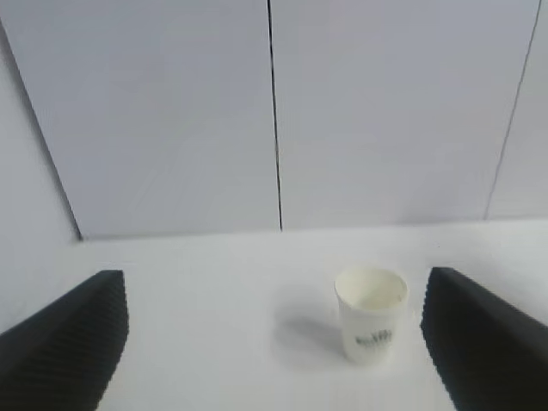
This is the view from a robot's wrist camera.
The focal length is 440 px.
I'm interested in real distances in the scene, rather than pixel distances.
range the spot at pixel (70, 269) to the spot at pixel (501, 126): 0.773 metres.
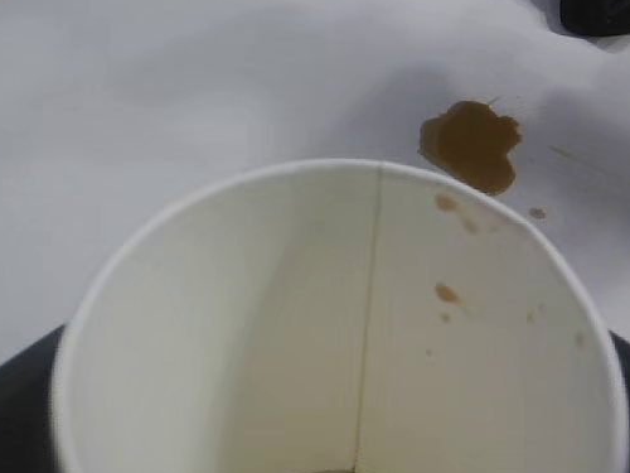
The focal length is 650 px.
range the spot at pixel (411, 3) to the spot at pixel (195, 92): 0.138 metres.
